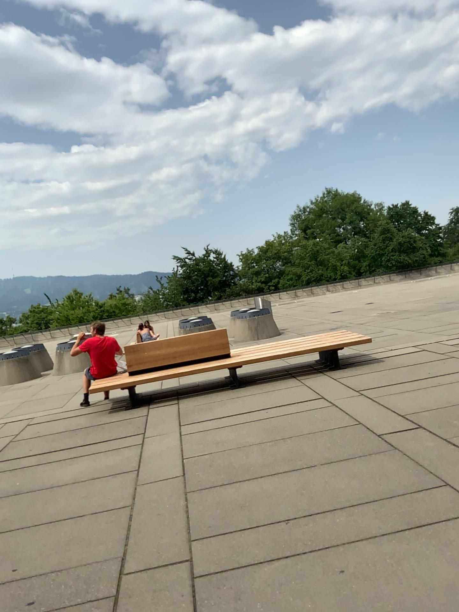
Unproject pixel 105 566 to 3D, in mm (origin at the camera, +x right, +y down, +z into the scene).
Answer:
(-722, 1513, 2928)

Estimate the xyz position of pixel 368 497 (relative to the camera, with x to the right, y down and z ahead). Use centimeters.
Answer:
(89, 124, 327)

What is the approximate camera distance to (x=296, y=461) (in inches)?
160

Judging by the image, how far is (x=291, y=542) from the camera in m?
2.87

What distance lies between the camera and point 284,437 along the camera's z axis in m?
4.68

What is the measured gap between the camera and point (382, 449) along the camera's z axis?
13.2 feet

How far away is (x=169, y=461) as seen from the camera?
4.51 m

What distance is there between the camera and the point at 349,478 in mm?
3598

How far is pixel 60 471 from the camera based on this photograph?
468 cm

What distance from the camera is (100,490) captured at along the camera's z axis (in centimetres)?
409

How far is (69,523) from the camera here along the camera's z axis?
3576 mm

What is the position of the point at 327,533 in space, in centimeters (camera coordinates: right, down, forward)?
(56, 131, 291)

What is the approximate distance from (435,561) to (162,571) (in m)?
1.42

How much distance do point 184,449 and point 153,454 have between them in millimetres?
295
